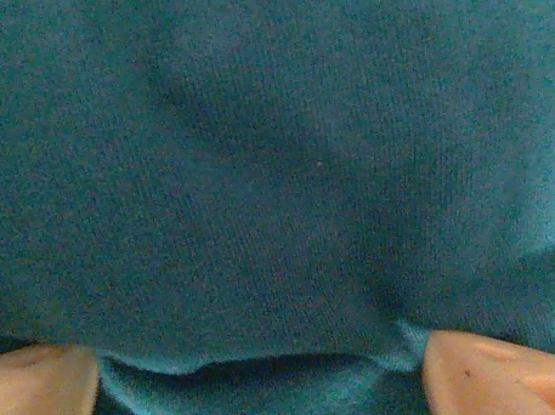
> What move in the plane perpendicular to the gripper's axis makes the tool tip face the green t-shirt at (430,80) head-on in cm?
Move 2.5 cm right and 5.5 cm up.
